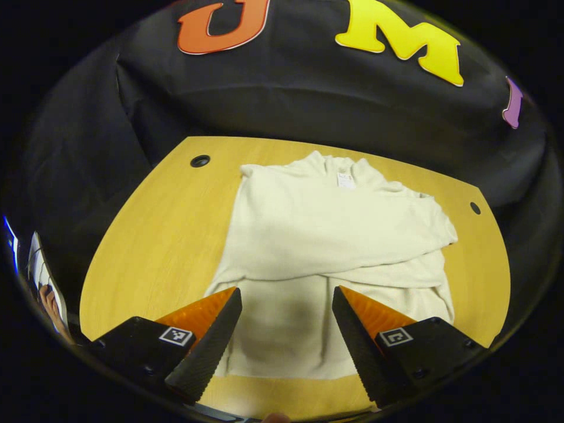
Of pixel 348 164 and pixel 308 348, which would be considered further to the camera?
pixel 348 164

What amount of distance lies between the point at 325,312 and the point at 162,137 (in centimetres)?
82.1

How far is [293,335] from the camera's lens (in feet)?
0.654

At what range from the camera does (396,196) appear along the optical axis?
0.353m

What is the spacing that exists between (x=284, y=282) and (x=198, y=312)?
0.172m

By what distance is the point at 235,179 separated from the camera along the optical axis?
1.344 feet

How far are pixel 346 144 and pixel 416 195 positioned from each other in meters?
0.264

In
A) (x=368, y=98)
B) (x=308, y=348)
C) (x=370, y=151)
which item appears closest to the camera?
(x=308, y=348)

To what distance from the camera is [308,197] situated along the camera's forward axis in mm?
353

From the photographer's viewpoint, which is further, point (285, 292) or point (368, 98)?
point (368, 98)

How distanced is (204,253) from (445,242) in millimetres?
468

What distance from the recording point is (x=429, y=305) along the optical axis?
204 mm

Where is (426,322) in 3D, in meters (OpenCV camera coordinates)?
(0.075, 0.066, 0.059)

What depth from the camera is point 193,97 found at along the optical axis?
1.428 feet

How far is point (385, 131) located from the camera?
436 mm

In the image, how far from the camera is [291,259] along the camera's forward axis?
0.880ft

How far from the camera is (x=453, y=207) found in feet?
1.144

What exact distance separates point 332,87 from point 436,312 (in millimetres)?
603

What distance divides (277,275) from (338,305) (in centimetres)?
13.6

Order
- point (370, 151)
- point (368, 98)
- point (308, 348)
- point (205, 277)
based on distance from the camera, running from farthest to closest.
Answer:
point (370, 151) > point (368, 98) > point (205, 277) > point (308, 348)

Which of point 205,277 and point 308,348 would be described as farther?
point 205,277

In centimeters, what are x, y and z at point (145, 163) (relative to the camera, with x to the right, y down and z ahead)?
(-59.8, -24.4, 63.4)

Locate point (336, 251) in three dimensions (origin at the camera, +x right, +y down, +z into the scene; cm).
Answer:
(8.4, 7.0, 27.6)
